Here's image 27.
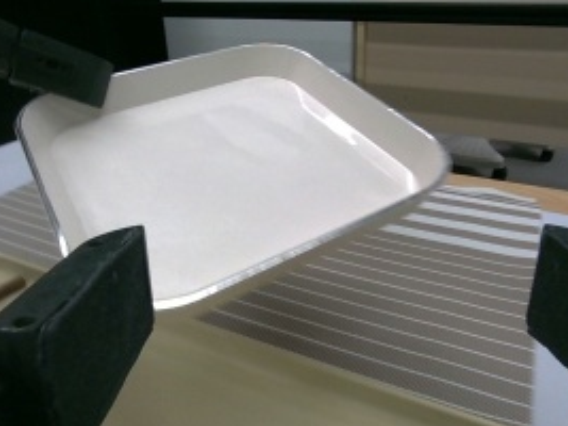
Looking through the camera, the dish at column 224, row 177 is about 0.212 m away.
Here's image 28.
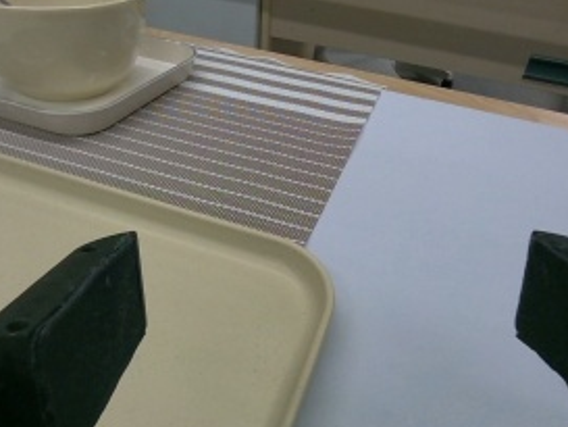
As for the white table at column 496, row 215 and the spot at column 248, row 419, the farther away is the white table at column 496, row 215.
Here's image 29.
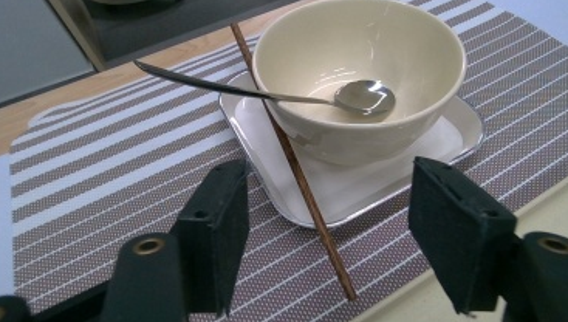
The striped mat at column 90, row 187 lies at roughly 0.241 m from the camera.
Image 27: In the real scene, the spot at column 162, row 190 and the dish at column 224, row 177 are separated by 0.028 m, point to point.
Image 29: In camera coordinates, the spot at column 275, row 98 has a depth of 0.176 m.
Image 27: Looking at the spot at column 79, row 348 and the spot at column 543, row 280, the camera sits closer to the spot at column 79, row 348.
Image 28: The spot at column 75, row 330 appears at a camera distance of 0.071 m.
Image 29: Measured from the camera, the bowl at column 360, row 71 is 0.252 m away.
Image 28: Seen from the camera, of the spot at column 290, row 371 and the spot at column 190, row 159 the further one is the spot at column 190, row 159.
